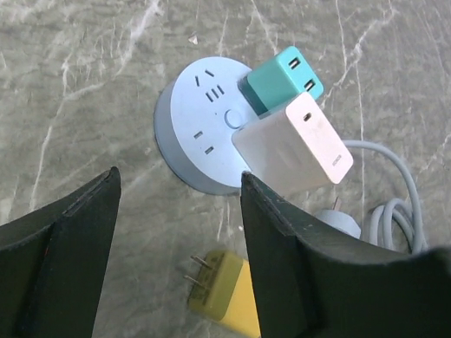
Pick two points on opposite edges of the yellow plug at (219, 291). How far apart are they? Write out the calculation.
Actual size: about 4.6 cm
Edge pixels: (213, 250), (225, 326)
Apparent size = sqrt((225 - 213)^2 + (326 - 250)^2) = 77 px
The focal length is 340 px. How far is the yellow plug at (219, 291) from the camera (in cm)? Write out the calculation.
Distance = focal length * actual size / apparent size = 340 * 4.6 / 77 = 20.3 cm
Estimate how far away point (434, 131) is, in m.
0.440
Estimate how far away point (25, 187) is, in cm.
19.6
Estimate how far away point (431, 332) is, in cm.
3.9
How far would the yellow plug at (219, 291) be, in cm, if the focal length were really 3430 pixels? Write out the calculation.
Distance = focal length * actual size / apparent size = 3430 * 4.6 / 77 = 204.9 cm
